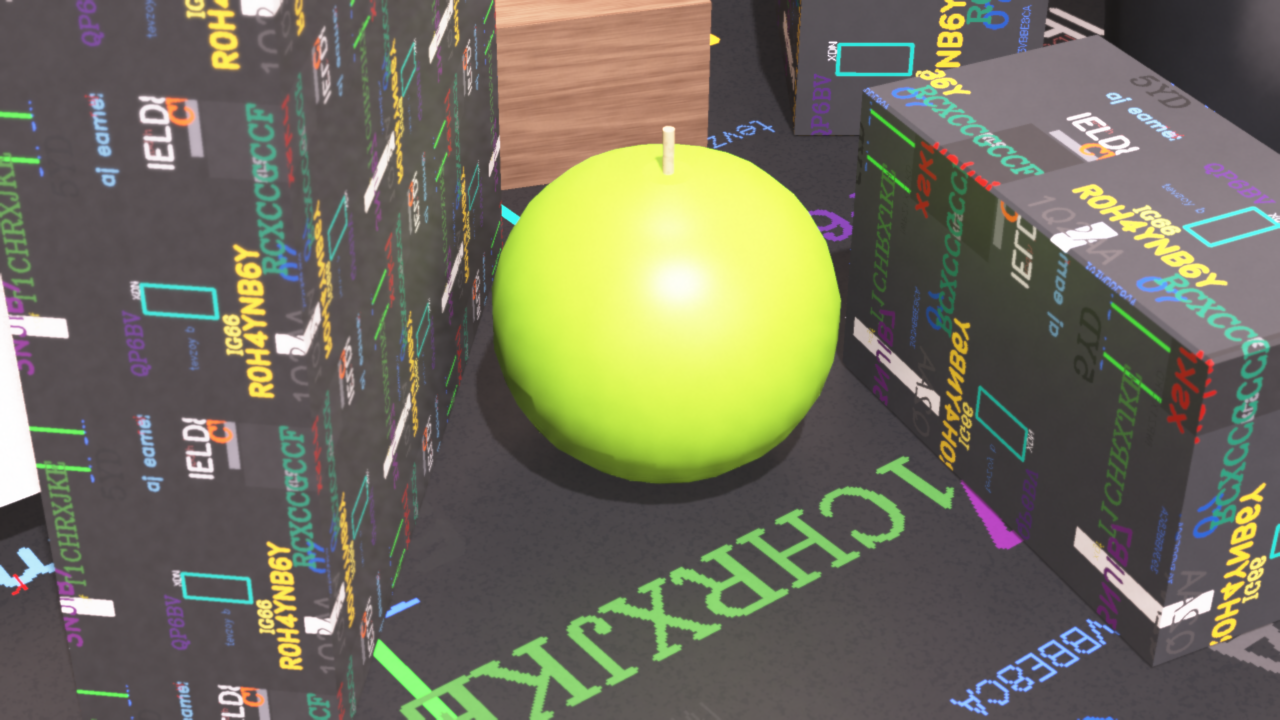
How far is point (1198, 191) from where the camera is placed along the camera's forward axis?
0.446 m

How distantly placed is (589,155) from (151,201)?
10.10 inches

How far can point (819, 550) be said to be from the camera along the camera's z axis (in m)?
0.467

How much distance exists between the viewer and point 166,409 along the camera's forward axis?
1.222 ft

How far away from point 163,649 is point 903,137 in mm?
190

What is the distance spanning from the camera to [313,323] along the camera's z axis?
367 millimetres

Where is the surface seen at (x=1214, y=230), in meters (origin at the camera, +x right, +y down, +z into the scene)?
(0.114, -0.026, 0.433)

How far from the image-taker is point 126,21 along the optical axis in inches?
13.04

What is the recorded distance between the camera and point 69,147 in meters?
0.345

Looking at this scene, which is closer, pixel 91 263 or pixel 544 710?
pixel 91 263

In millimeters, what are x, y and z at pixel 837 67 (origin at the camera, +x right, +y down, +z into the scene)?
(55, -82, 607)

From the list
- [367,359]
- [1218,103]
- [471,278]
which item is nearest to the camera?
[367,359]

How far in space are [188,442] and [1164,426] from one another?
0.593 ft

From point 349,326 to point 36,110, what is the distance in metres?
0.075

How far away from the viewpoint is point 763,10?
689 millimetres

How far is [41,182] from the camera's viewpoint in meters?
0.349

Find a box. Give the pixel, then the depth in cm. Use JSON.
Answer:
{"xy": [1084, 324], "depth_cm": 42.8}

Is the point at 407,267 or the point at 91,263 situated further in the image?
the point at 407,267
